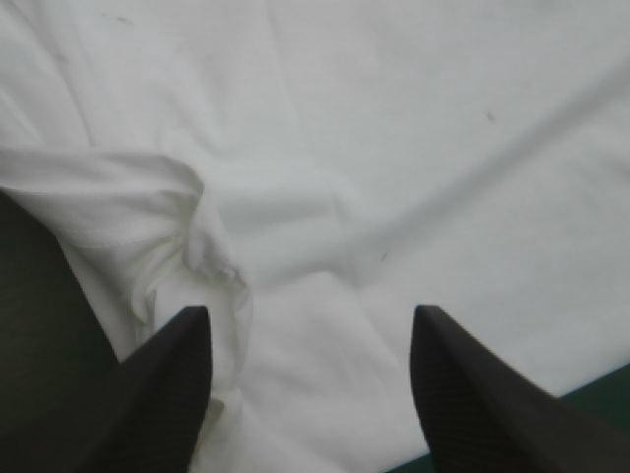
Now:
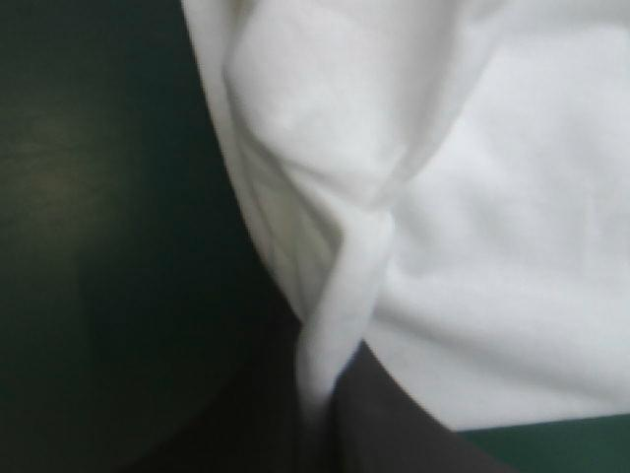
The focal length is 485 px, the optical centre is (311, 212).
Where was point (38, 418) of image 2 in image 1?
out of view
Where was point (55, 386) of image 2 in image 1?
out of view
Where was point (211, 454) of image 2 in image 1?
on the gripper
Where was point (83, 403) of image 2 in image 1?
out of view
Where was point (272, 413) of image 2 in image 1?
on the gripper
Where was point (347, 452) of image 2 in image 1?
on the gripper
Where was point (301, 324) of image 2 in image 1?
on the gripper
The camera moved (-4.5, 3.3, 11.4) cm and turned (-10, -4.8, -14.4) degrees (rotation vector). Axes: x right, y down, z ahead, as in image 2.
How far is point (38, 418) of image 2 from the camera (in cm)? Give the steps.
Match in image 1: out of view, so can't triangulate
Depth ≈ 11.9 cm
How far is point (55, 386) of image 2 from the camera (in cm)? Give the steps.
Match in image 1: out of view, so can't triangulate
Depth ≈ 11.8 cm
